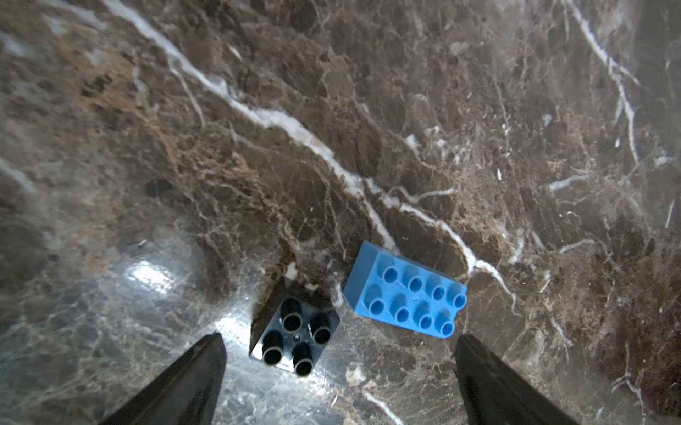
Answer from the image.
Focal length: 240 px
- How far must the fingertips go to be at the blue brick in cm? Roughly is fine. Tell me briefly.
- The blue brick lies roughly 4 cm from the fingertips.
